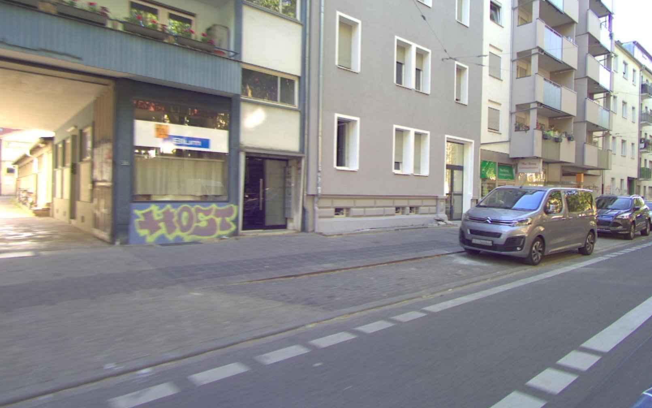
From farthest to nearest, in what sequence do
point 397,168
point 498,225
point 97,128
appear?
1. point 397,168
2. point 97,128
3. point 498,225

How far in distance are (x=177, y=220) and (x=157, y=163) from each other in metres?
1.49

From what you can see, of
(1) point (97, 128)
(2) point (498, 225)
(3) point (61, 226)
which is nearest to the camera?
(2) point (498, 225)

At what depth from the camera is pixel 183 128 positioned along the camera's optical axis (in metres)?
10.4

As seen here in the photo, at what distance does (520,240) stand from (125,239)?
9.20 m

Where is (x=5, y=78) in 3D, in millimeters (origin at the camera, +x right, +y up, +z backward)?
(-7736, 2898, -9755)

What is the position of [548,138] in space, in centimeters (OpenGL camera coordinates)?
(1199, 338, -2140)

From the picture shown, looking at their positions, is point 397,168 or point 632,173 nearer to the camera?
point 397,168

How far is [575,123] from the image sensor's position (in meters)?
26.2

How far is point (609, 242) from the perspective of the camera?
13.7 meters

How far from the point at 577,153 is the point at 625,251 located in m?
14.8

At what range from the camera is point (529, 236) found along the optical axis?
920cm

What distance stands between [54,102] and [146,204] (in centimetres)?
559

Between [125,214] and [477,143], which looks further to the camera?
[477,143]

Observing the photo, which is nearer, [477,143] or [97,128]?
[97,128]

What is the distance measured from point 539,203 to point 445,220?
699cm

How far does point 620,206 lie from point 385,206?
929cm

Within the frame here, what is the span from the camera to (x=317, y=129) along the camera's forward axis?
42.3ft

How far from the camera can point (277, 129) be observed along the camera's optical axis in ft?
40.2

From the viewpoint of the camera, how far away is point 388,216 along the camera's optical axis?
15.4 m

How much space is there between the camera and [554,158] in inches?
955

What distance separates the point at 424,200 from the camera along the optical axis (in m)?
16.9

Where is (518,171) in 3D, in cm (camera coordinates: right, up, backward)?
(1088, 180, -2252)
